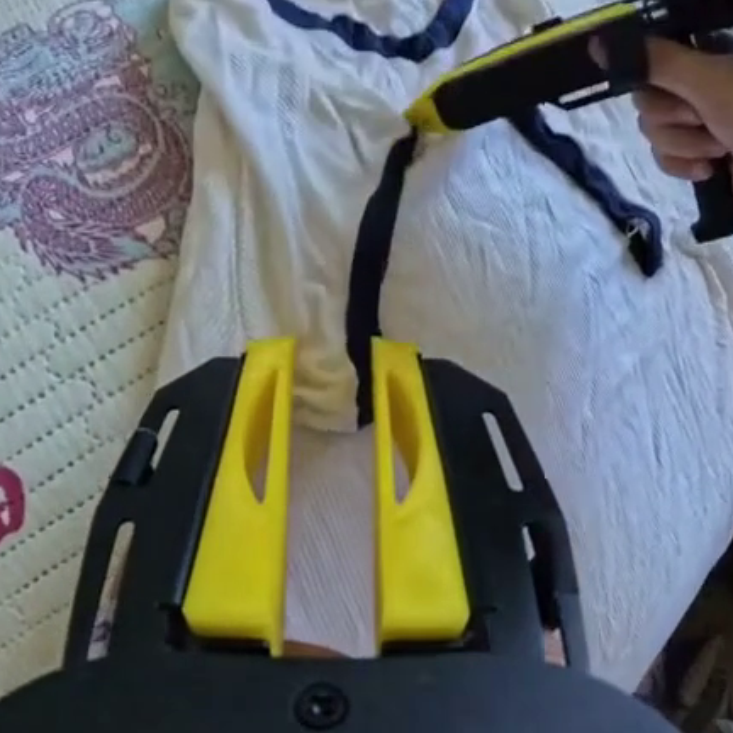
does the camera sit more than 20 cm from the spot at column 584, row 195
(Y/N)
Y

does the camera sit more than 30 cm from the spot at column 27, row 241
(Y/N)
N

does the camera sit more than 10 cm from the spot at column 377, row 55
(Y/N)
Y

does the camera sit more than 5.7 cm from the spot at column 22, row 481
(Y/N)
Y

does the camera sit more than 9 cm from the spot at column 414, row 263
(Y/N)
Y

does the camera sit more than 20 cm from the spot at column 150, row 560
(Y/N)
N

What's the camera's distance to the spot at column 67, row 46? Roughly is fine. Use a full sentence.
The spot at column 67, row 46 is at a depth of 16 cm.

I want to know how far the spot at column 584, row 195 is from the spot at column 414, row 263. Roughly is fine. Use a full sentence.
distance from the spot at column 584, row 195 to the spot at column 414, row 263 is roughly 13 cm

